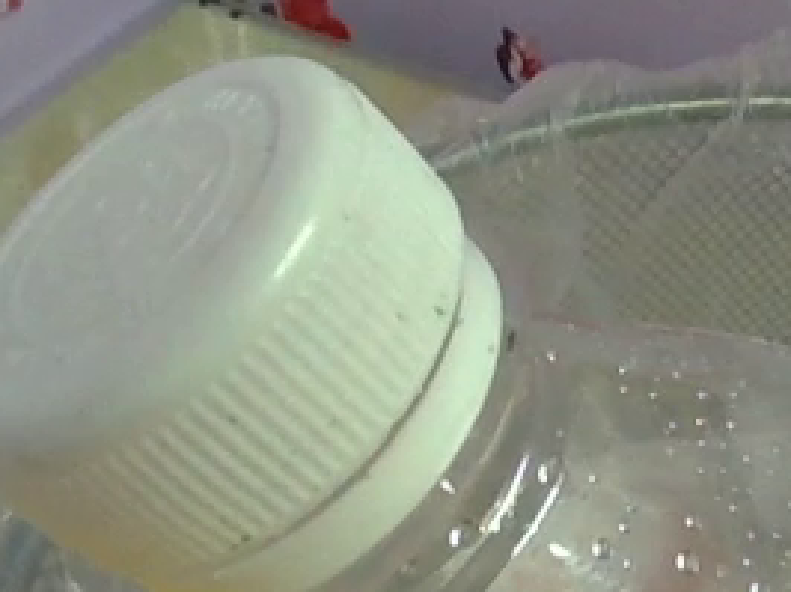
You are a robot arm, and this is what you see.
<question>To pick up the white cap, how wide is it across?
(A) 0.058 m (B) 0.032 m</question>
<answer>(B) 0.032 m</answer>
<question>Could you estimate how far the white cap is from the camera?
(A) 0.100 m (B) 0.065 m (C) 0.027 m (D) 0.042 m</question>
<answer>(B) 0.065 m</answer>
